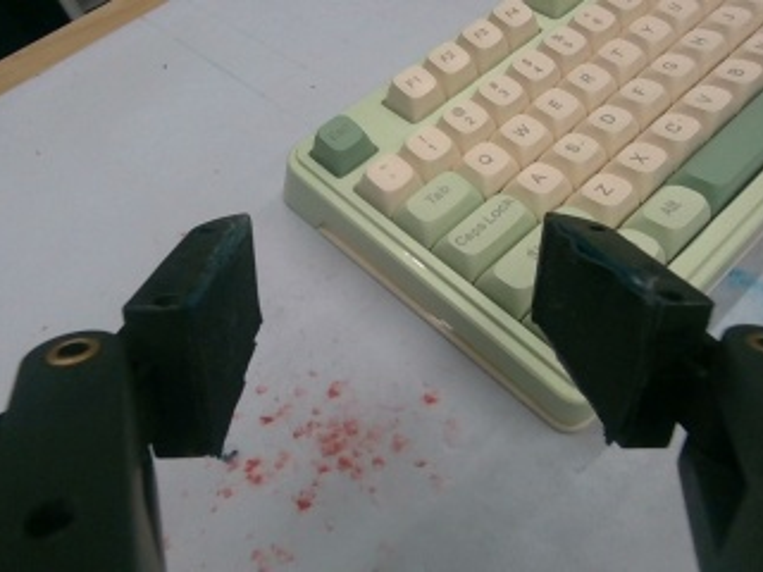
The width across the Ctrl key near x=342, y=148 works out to 1.8 cm.
